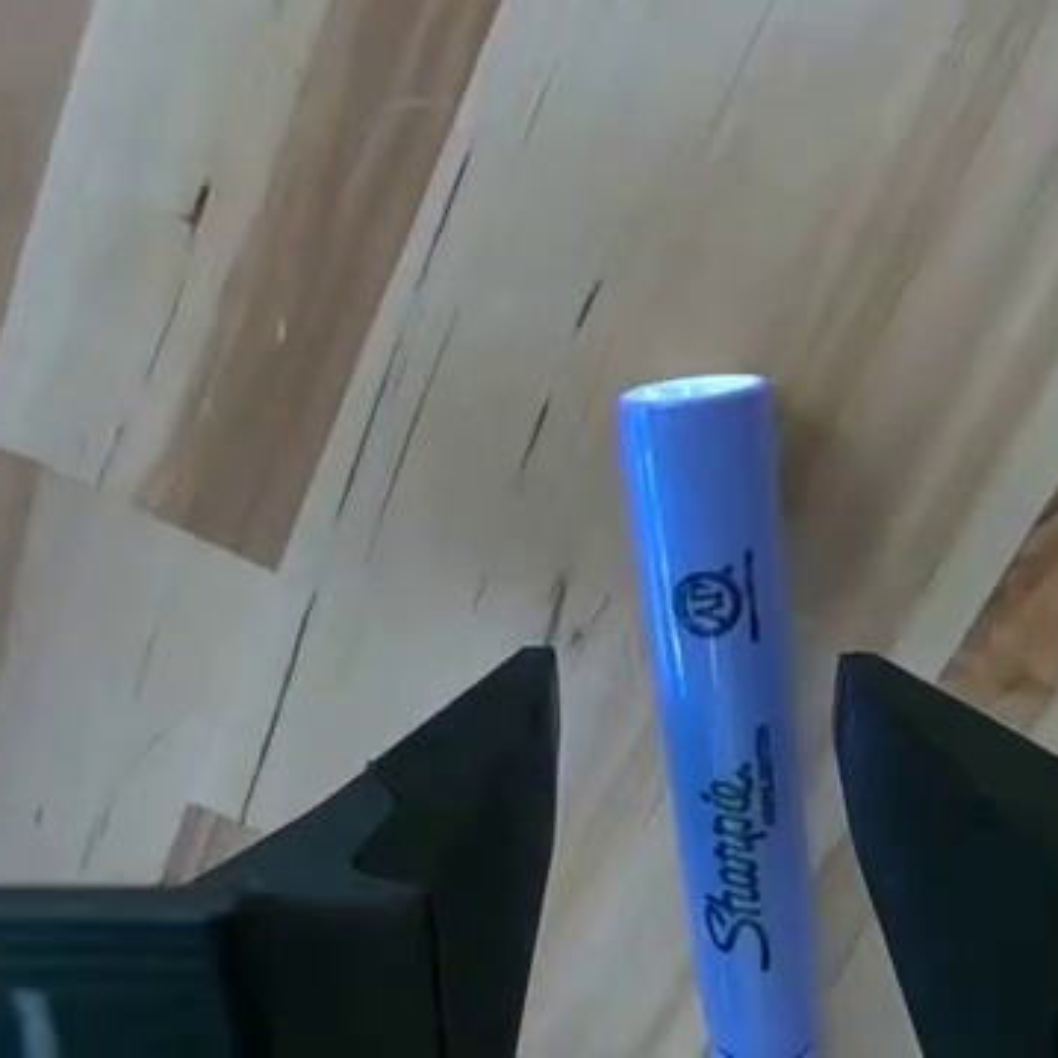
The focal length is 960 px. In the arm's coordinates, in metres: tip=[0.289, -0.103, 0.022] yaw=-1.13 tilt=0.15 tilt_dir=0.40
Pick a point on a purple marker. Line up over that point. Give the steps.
Purple marker: at (708, 676)
Going straight down, the gripper lands at: (711, 691)
Error right in the image ≈ 0.000 m
Error up in the image ≈ 0.002 m
Image right, in the arm's axes = (cos(yaw), sin(yaw)) = (cos(-1.13), sin(-1.13)) = (0.427, -0.904)
Image up, in the arm's axes = (-sin(yaw), cos(yaw)) = (0.904, 0.427)
Move = error right * image right + error up * image up = 0.000 * (0.427, -0.904) + 0.002 * (0.904, 0.427) = (0.002, 0.001) m
New position = tip + move = (0.289, -0.103) + (0.002, 0.001) = (0.291, -0.102) m
Distance to move = sqrt(0.002^2 + 0.001^2) = 0.002 m
Lined up to begin with (within 0.02 m)? 0.002 < 0.02, so yes
